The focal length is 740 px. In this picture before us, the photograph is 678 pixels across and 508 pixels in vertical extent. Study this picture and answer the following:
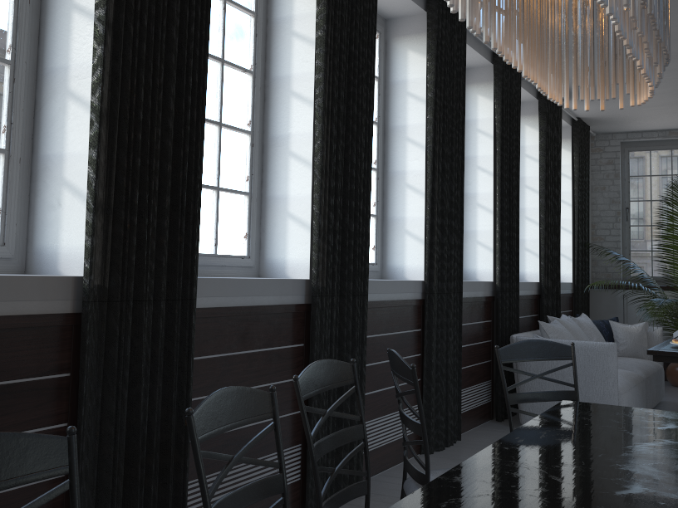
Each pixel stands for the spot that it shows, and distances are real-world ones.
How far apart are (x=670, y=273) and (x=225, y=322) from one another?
291 inches

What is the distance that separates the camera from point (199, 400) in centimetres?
323

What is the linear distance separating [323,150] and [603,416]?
6.29 feet

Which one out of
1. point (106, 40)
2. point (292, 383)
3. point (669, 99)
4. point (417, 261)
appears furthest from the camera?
point (669, 99)

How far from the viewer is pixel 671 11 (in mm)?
5589

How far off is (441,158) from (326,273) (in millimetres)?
1817

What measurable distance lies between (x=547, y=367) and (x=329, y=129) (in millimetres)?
3076

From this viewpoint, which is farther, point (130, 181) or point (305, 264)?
point (305, 264)

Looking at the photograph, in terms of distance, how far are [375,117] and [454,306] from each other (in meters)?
1.56

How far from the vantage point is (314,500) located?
13.0 feet

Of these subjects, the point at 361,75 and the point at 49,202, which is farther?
the point at 361,75

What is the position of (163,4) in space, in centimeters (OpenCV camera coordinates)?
(-71, -100, 289)

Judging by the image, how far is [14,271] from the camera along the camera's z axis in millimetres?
2798

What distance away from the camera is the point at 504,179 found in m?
6.62

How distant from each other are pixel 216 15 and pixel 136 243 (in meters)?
1.62

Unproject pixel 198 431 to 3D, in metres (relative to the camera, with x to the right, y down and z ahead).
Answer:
(-0.32, 0.40, 1.68)

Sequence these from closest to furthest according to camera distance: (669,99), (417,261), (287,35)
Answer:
(287,35) < (417,261) < (669,99)

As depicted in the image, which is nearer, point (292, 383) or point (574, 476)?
point (574, 476)

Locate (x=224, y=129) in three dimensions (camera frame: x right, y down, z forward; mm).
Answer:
(-616, -669, 3923)

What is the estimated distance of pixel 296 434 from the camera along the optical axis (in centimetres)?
390

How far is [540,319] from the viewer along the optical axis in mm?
8028

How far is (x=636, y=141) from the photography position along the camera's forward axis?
10285mm

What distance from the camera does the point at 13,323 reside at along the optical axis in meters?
2.41
